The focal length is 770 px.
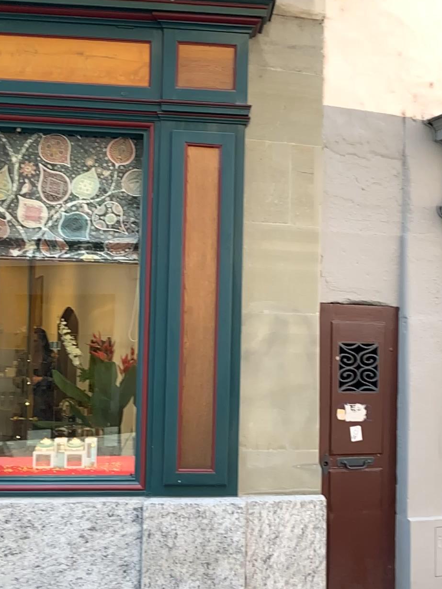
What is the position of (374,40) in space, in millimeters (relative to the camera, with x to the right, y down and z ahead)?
(954, -1573, 4771)

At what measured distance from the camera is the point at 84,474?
4309 mm

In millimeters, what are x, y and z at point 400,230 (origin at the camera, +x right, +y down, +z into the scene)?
(1107, -394, 4715)

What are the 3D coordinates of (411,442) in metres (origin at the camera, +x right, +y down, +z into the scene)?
(1.15, 0.89, 4.57)

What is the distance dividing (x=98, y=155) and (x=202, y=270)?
3.03 ft

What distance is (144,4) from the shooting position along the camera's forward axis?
4.29 m

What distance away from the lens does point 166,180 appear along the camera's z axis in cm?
435

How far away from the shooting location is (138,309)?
437cm

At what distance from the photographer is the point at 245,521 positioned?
166 inches

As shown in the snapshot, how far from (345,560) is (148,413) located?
4.89ft

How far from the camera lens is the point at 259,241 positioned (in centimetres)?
443

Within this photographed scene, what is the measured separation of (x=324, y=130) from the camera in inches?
182

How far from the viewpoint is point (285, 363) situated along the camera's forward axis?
4392mm

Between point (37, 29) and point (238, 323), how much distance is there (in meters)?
1.97

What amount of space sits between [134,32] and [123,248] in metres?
1.21

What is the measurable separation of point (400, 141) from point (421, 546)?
248cm

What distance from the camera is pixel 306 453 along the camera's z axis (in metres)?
4.36

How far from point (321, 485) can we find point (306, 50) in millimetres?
2576
